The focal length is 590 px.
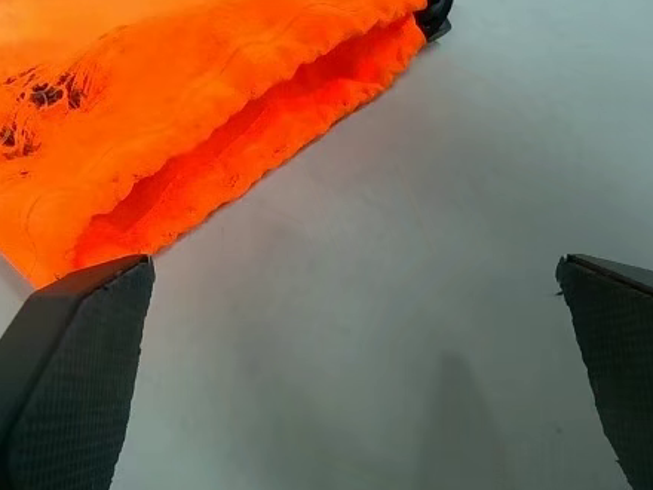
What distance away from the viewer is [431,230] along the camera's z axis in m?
0.143

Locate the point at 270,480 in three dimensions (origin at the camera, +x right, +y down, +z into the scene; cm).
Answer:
(-1.1, 4.6, 11.5)

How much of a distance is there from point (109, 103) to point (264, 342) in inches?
2.93

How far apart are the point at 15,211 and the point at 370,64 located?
102 millimetres

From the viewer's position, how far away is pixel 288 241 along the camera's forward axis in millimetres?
144

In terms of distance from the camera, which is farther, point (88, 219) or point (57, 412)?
point (88, 219)

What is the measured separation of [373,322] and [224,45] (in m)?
0.082

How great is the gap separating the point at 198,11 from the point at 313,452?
116mm

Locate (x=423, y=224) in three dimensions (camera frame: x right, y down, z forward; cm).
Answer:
(2.3, -0.5, 14.4)

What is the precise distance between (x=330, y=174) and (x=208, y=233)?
0.114 feet

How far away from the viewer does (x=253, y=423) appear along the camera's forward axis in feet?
0.396

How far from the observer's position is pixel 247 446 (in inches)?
4.65

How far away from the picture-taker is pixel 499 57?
17.1 centimetres

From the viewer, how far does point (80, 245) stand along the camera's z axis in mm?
141

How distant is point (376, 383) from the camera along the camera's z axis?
0.123 meters

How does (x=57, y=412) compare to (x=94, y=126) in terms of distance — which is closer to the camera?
(x=57, y=412)

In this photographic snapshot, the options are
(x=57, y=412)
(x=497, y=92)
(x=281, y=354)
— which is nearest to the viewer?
(x=57, y=412)

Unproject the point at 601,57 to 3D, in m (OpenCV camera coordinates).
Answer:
(0.078, -0.053, 0.168)

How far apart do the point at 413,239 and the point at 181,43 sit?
79mm

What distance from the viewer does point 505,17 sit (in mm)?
179

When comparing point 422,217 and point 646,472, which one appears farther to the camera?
point 422,217

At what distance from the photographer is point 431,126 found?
0.159 meters

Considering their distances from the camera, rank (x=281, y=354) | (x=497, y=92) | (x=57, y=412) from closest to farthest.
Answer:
(x=57, y=412) < (x=281, y=354) < (x=497, y=92)
